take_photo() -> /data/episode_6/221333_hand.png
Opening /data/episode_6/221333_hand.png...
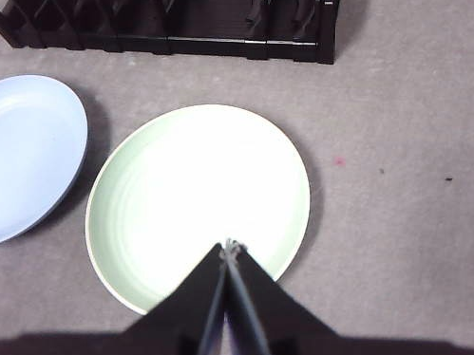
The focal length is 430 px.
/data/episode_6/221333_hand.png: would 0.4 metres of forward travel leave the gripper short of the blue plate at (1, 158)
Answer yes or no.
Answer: no
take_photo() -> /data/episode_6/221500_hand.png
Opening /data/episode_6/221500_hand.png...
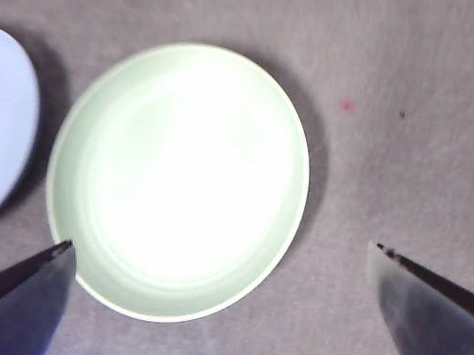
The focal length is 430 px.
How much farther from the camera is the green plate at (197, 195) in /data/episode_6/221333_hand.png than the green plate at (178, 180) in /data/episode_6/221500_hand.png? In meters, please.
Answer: 0.07 metres
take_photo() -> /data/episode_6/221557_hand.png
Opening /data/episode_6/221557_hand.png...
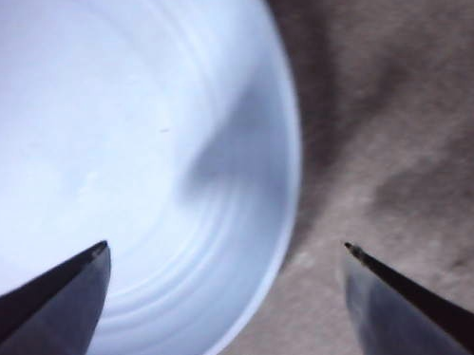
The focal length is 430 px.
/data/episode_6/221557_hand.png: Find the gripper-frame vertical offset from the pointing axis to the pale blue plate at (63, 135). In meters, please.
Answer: up 0.03 metres
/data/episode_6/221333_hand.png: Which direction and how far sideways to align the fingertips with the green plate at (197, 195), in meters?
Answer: left 0.03 metres
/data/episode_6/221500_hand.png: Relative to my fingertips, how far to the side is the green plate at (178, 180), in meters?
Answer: left 0.04 metres
